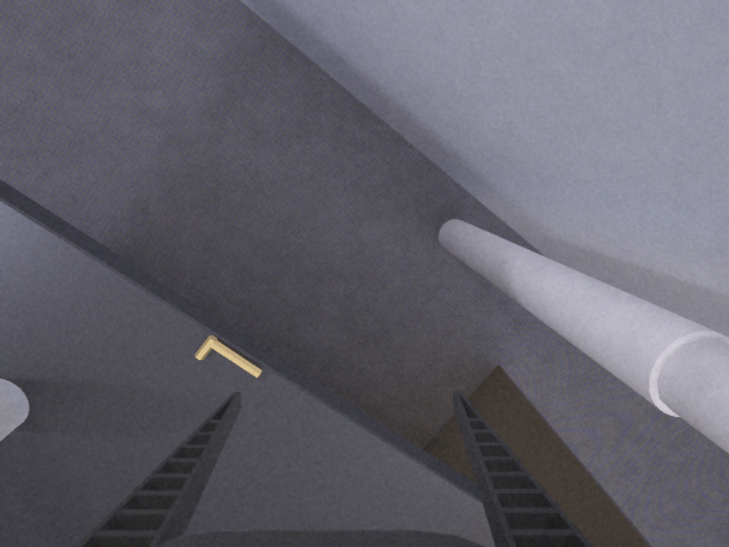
As for the spot at pixel (175, 204) and the hex key seen at (227, 353), the farther away is the spot at pixel (175, 204).
How much farther the spot at pixel (247, 331) is than the spot at pixel (490, 29) from the camera: 0.841 m.
Between the spot at pixel (467, 31) and the spot at pixel (322, 46), the nearer to the camera turns out to be the spot at pixel (467, 31).
Out of the spot at pixel (268, 476) and the spot at pixel (488, 299), closest to the camera is the spot at pixel (268, 476).
The 3D distance between the spot at pixel (322, 46) and the hex key seen at (227, 353) comes to 0.682 m.
